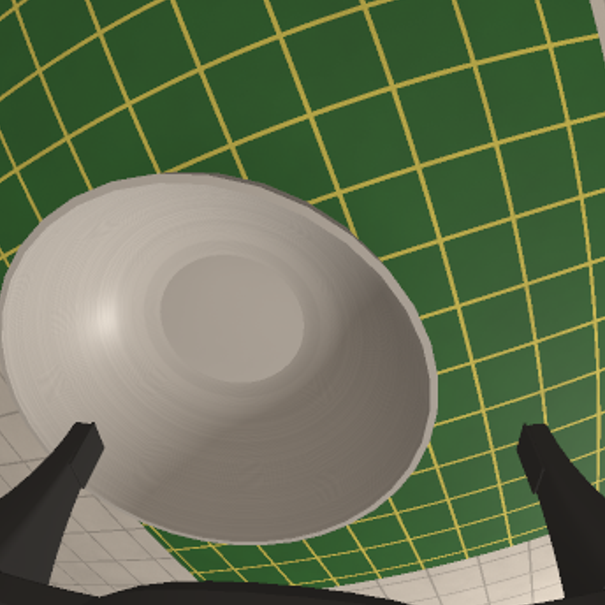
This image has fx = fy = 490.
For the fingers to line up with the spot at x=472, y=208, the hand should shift 6.8 cm right.
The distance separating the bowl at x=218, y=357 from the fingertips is 15.3 cm.
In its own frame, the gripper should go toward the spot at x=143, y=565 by 16.7 cm left and 29.4 cm down.
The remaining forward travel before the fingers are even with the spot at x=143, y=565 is 13.3 cm.
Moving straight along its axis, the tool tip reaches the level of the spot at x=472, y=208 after 13.2 cm.
